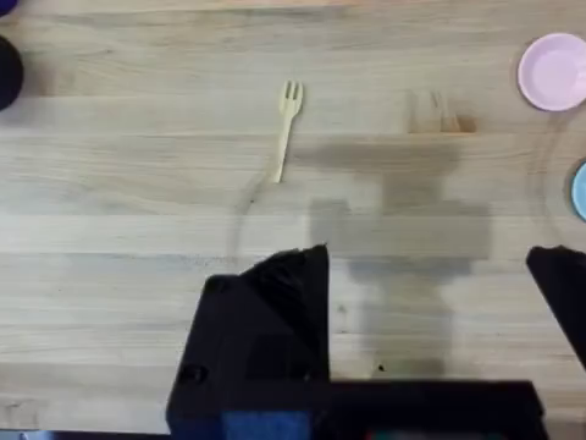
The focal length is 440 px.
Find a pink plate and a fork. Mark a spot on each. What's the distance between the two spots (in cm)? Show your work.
Pink plate: at (558, 66), depth ~ 46.6 cm
Fork: at (289, 104), depth ~ 49.4 cm
Offset in the image plane ~ 28.6 cm
Depth offset = 49.4 - 46.6 = 2.8 cm
Distance = sqrt(offset in the image plane**2 + depth offset**2) = sqrt(28.6**2 + 2.8**2) = 28.7 cm
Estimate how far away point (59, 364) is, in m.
0.54
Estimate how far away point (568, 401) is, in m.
0.50
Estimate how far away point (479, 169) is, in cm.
48.6
